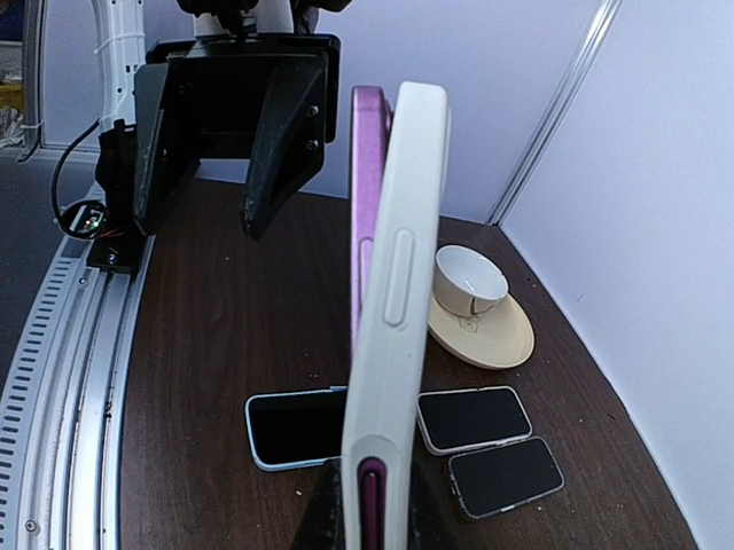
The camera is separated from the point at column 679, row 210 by 50.5 centimeters.
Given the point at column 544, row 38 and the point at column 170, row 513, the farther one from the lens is the point at column 544, row 38.
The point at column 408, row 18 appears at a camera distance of 56.5 centimeters.
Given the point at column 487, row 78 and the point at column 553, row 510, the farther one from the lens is the point at column 487, row 78.
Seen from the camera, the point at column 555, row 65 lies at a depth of 69.2 centimeters.
